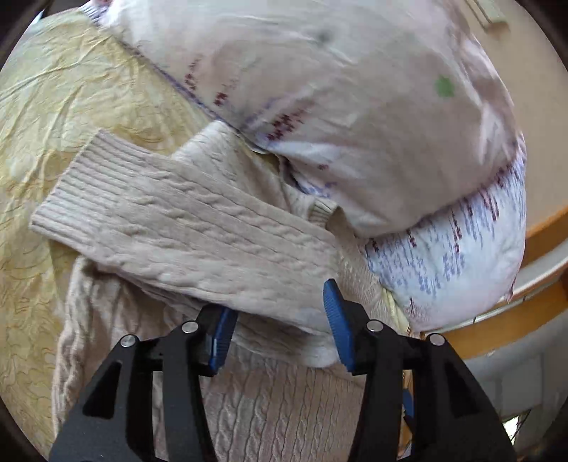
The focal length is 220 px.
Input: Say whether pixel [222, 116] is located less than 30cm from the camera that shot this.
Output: yes
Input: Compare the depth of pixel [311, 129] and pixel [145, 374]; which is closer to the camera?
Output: pixel [145, 374]
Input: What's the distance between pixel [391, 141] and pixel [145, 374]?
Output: 18.0cm
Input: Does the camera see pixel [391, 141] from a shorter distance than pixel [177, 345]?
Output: no
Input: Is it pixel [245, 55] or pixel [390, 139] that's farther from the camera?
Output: pixel [390, 139]
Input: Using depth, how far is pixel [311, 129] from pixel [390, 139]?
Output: 5.5cm
